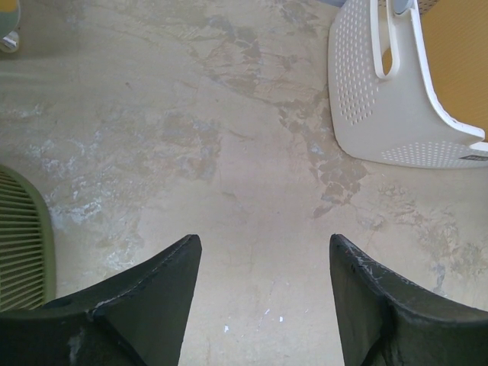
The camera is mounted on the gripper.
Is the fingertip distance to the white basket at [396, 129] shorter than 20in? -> yes
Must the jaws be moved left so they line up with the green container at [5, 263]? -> yes
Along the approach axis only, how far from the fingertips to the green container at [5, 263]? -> ~4.2cm
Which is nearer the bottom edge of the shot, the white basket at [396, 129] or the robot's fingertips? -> the robot's fingertips
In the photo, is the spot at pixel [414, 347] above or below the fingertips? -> below
